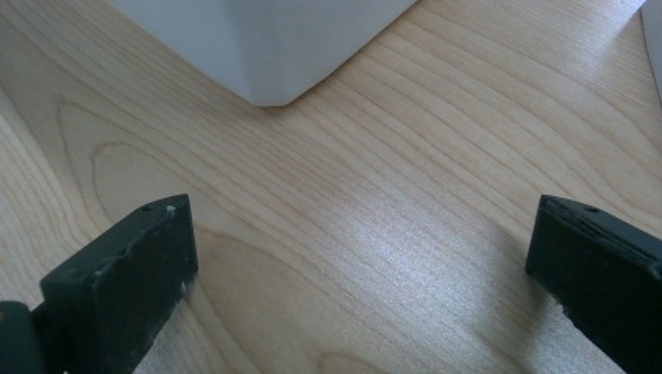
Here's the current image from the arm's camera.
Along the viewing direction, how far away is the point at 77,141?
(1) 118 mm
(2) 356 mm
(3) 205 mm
1

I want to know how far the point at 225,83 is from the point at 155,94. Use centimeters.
3.2 cm.

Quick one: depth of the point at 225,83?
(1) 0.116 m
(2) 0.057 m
1

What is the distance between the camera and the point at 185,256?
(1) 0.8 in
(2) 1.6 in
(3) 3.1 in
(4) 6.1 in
3

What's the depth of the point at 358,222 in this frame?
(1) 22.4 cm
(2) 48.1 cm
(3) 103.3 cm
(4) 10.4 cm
4

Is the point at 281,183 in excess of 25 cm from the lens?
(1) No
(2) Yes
1

